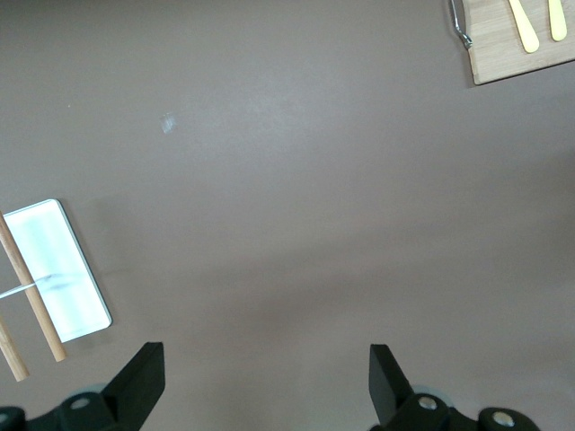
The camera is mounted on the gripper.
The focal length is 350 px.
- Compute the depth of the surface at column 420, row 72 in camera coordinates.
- About 57.5 cm
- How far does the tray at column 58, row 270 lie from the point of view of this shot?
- About 59.7 cm
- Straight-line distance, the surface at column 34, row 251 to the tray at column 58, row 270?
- About 5.1 cm
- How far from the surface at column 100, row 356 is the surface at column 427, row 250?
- About 61.8 cm
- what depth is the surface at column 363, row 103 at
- About 58.0 cm
